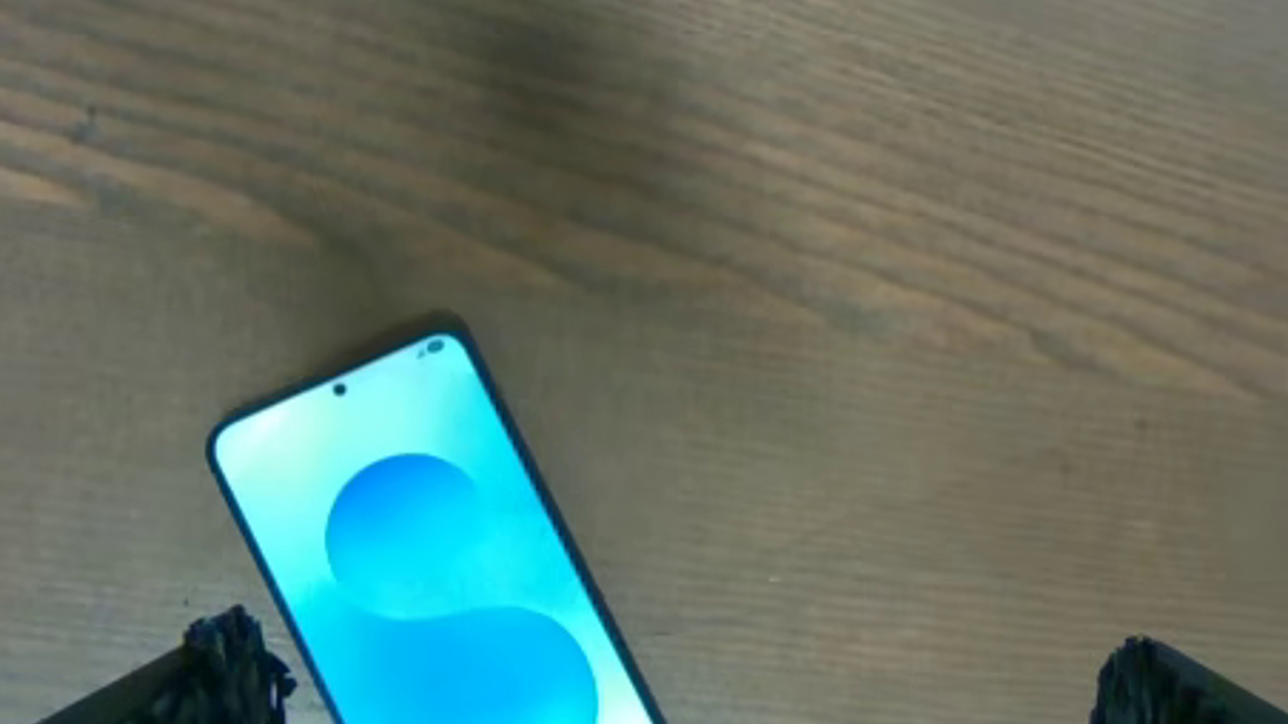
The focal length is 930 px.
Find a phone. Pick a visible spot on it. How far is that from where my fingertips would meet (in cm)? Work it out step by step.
Where the fingertips would meet: pixel (676, 693), depth ≈ 9.5 cm
Phone: pixel (383, 488), depth ≈ 25.3 cm
Forward = object depth - fingertip depth = 25.3 - 9.5 = 15.8 cm
Right of the fingertips ≈ -8.2 cm
Down from the fingertips ≈ 0.0 cm
Straight-line distance = √(forward² + right² + down²) = √(15.8² + (-8.2)² + 0.0²) = 17.8 cm
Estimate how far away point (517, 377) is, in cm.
27.8
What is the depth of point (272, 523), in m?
0.24
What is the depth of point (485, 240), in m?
0.28
